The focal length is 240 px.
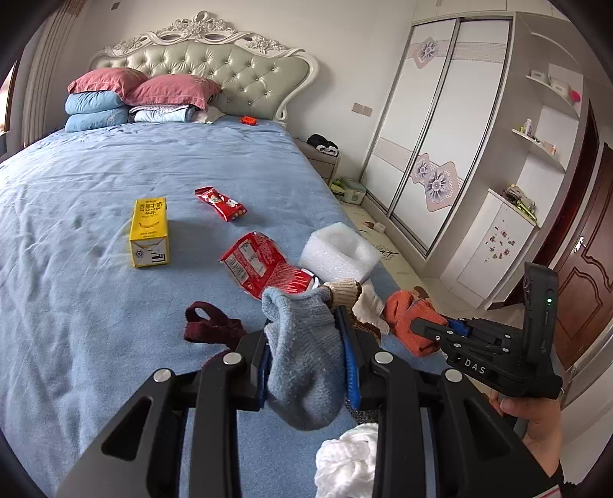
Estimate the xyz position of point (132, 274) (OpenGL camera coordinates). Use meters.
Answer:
(-0.202, -0.021, -0.217)

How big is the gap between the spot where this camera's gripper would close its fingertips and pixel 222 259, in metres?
0.137

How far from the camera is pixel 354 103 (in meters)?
1.809

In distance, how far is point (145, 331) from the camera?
0.173m

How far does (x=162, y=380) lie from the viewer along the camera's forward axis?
0.061m

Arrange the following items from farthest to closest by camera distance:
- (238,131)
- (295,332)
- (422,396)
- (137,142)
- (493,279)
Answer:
(493,279) > (238,131) > (137,142) > (295,332) > (422,396)

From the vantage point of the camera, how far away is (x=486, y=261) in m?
1.207

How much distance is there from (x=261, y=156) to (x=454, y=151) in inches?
48.72

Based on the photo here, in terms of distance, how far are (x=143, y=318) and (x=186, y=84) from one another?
1.552 metres

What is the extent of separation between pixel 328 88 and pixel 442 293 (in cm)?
188.9

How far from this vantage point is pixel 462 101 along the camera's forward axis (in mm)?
1054

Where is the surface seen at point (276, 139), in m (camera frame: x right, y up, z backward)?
(-0.159, 0.596, -1.094)

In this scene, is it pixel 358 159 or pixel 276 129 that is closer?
pixel 276 129

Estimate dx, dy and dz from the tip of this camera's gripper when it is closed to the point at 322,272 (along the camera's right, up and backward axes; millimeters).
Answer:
(19, 14, -169)

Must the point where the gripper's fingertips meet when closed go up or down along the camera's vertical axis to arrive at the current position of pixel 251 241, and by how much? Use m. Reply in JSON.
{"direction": "up", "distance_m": 0.052}

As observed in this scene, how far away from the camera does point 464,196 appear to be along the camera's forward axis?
44.71 inches

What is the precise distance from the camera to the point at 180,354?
0.170 m

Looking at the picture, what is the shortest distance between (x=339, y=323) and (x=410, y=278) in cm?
143.9

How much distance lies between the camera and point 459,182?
1187 millimetres

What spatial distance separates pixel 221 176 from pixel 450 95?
1.658 meters

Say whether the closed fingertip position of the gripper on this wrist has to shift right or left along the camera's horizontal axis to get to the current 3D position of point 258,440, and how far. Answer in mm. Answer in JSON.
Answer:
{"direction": "left", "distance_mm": 35}

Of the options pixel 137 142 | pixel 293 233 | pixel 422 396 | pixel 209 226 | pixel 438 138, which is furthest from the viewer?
pixel 438 138

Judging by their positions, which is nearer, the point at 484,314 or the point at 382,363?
the point at 382,363

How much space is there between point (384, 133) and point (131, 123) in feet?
6.803

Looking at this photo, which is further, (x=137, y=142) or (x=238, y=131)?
(x=238, y=131)

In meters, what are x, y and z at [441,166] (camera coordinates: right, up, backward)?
(0.901, 0.605, -1.319)

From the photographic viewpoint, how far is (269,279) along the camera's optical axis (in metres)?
0.281
